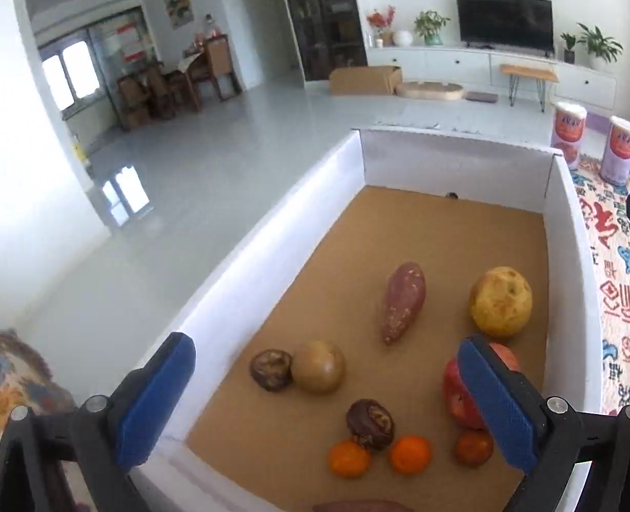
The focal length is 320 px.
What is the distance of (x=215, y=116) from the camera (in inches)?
124.82

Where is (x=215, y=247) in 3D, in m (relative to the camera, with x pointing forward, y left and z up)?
(1.448, 0.470, 0.037)

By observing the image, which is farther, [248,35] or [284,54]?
[284,54]

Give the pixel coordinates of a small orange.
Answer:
(411,454)

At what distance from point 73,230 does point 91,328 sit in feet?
2.083

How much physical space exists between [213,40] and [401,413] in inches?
172.55

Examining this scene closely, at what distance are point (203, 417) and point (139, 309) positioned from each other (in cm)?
118.2

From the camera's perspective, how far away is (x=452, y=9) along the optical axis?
1.979 metres

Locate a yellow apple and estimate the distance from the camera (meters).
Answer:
(501, 301), 0.242 meters

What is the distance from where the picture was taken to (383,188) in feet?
1.586

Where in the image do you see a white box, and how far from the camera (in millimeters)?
(272, 259), 331 millimeters

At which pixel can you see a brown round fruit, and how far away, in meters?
(319, 365), 0.251 meters

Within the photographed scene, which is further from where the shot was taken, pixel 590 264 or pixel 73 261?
pixel 73 261

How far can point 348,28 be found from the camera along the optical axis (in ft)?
8.272

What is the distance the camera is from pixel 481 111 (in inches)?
78.01

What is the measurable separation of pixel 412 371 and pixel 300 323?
0.419ft

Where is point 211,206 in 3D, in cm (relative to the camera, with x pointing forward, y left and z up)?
(172.7, 58.6, 27.7)

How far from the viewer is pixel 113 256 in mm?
1594

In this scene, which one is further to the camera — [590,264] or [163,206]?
[163,206]

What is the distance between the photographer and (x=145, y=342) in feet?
3.612

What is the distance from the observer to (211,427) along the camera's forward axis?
0.259m
